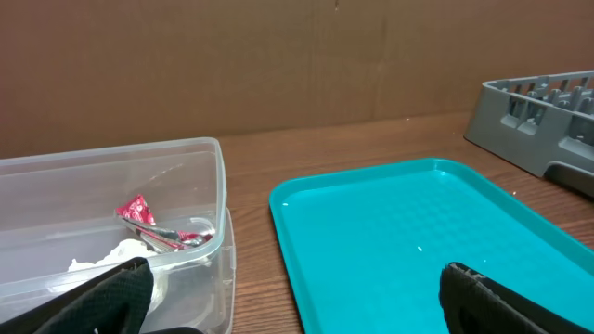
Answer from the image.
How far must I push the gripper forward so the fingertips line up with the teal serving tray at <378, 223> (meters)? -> 0.228 m
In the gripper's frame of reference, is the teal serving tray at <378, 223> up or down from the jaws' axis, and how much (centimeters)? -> 14.9 cm down
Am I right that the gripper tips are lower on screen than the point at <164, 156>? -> yes
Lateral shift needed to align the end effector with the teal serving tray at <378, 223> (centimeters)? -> 9.8 cm to the right
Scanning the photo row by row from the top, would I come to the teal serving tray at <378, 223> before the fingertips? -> yes
